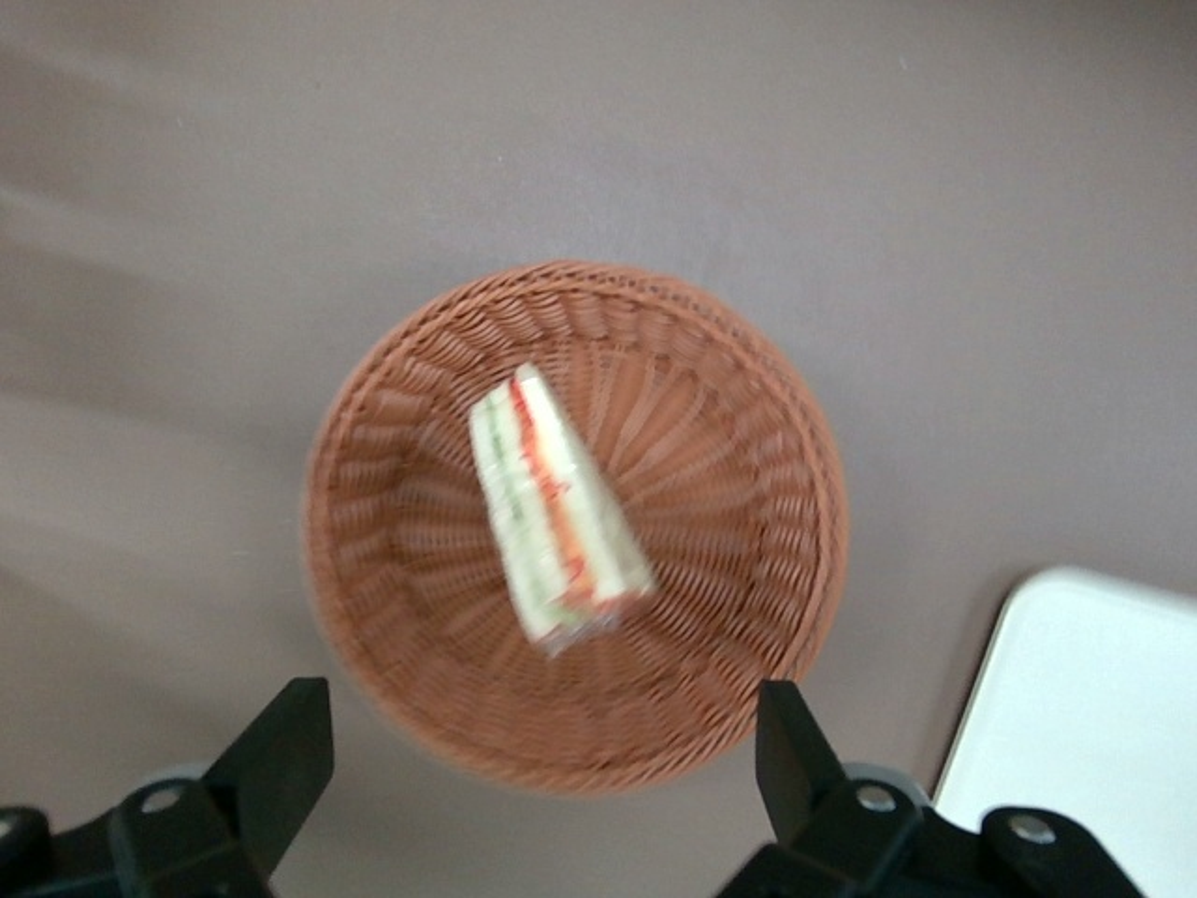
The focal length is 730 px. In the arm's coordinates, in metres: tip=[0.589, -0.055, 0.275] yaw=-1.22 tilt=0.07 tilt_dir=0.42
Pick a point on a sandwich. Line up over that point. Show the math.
Sandwich: pixel (552, 515)
Where the gripper would land: (576, 539)
Error right in the picture ≈ -0.011 m
Error up in the picture ≈ 0.010 m
Picture right, in the arm's axes = (cos(yaw), sin(yaw)) = (cos(-1.22), sin(-1.22)) = (0.344, -0.939)
Picture up, in the arm's axes = (-sin(yaw), cos(yaw)) = (0.939, 0.344)
Move = error right × picture right + error up × picture up = -0.011 × (0.344, -0.939) + 0.010 × (0.939, 0.344) = (0.006, 0.014) m
Goal = tip + move = (0.589, -0.055) + (0.006, 0.014) = (0.595, -0.041) m
Length of the move = √(0.006² + 0.014²) = 0.015 m
Already lined up (within 0.02 m)? 0.015 < 0.02, so yes
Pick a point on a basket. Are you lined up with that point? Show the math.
Basket: pixel (749, 431)
Where the gripper would land: (576, 539)
Error right in the picture ≈ 0.096 m
Error up in the picture ≈ 0.043 m
Picture right, in the arm's axes = (cos(yaw), sin(yaw)) = (cos(-1.22), sin(-1.22)) = (0.344, -0.939)
Picture up, in the arm's axes = (-sin(yaw), cos(yaw)) = (0.939, 0.344)
Move = error right × picture right + error up × picture up = 0.096 × (0.344, -0.939) + 0.043 × (0.939, 0.344) = (0.073, -0.075) m
Goal = tip + move = (0.589, -0.055) + (0.073, -0.075) = (0.662, -0.130) m
Length of the move = √(0.073² + (-0.075)²) = 0.105 m
Lined up (within 0.02 m)? 0.105 ≥ 0.02, so no
